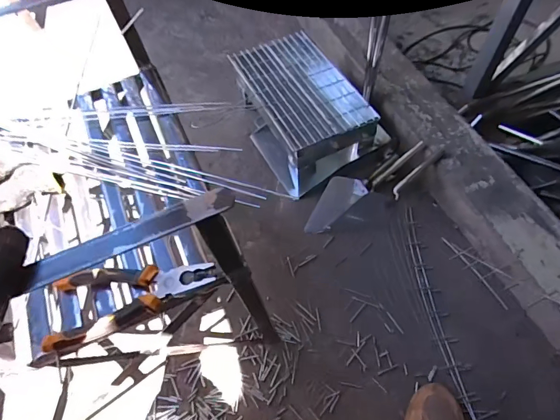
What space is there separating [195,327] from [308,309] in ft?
0.818

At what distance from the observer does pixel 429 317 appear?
0.844m

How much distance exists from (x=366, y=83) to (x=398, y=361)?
66.7 cm

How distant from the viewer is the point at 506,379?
2.534 ft

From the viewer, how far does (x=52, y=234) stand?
20.34 inches

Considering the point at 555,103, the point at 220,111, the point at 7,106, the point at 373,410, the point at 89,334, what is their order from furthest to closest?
1. the point at 7,106
2. the point at 555,103
3. the point at 220,111
4. the point at 373,410
5. the point at 89,334

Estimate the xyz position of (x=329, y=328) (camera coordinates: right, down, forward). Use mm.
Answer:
(105, 250, 842)

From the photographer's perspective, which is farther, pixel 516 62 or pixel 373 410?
pixel 516 62

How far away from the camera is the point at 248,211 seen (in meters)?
0.996

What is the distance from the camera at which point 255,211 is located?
100.7 centimetres

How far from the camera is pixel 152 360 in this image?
84.3 cm

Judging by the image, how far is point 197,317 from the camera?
887mm

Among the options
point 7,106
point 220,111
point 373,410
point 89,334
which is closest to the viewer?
point 89,334

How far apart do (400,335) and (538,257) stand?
32.3cm

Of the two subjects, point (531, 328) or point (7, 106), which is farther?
point (7, 106)

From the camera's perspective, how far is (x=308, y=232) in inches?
37.44

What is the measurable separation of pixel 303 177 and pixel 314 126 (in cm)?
13.1

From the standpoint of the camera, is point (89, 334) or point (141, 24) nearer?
point (89, 334)

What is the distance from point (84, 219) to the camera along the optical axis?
1.751ft

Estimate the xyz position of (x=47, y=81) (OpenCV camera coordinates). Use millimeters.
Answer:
(-915, -504, 1566)

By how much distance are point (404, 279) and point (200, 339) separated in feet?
1.515

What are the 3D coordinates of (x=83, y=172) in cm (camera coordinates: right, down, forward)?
(-28.0, -5.4, 56.8)

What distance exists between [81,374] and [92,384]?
3.0cm
